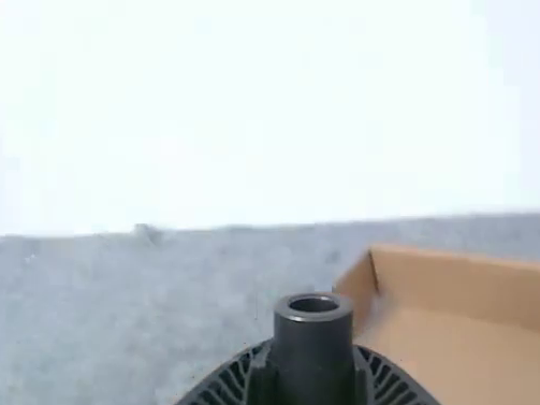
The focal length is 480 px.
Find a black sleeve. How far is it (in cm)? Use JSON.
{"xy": [314, 365], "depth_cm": 11.2}
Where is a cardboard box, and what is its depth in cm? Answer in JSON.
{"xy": [526, 290], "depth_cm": 27.2}
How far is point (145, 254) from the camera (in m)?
0.507
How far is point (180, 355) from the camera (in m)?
0.347
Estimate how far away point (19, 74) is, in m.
0.483
